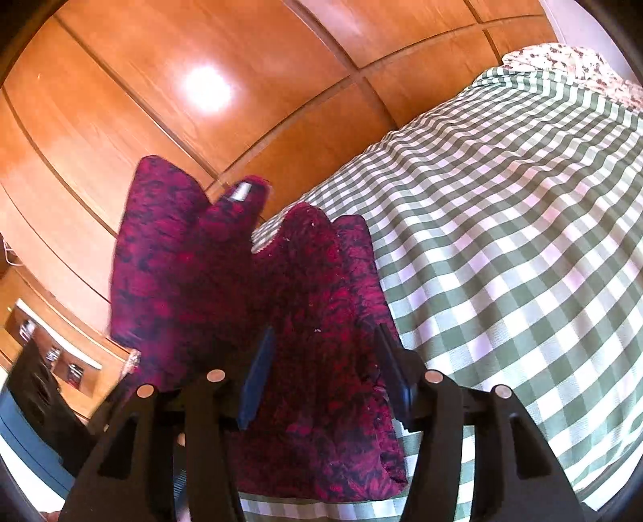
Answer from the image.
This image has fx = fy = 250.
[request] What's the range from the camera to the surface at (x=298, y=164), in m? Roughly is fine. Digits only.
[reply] 0.57
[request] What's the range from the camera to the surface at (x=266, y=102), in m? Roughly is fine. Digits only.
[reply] 0.46
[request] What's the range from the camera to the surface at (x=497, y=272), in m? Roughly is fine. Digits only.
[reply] 0.15
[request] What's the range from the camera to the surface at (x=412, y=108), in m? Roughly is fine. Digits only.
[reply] 0.49
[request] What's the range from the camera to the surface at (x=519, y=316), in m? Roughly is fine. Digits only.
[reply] 0.13
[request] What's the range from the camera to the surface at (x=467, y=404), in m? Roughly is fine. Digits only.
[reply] 0.07
